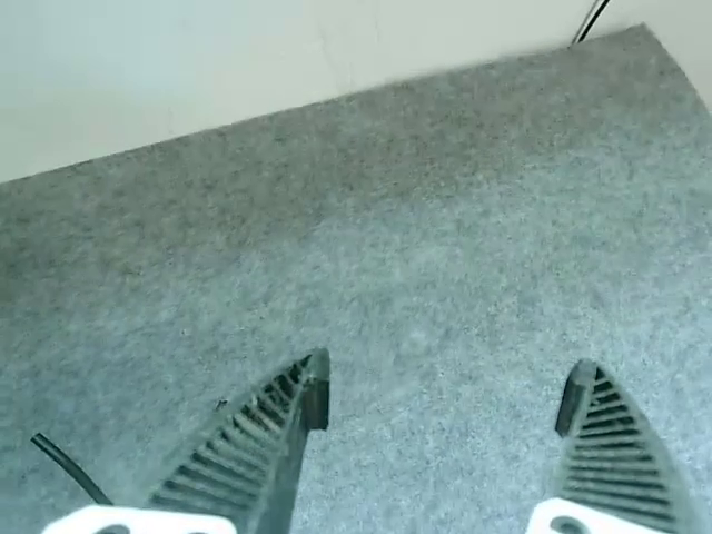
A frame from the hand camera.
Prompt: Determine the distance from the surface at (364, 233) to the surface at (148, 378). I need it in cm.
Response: 16.4

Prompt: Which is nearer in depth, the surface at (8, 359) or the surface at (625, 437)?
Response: surface at (625, 437)

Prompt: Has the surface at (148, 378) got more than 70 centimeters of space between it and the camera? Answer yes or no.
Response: no

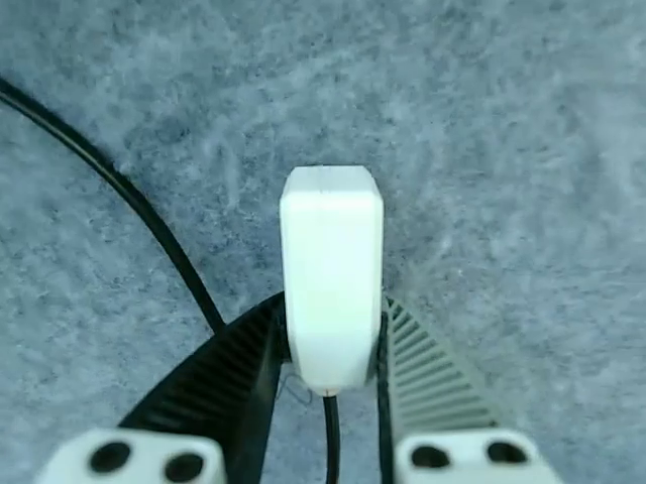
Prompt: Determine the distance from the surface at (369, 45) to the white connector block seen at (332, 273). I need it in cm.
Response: 5.3

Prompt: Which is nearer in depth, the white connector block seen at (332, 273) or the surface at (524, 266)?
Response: white connector block seen at (332, 273)

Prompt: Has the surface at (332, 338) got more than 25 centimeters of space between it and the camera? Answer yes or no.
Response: no

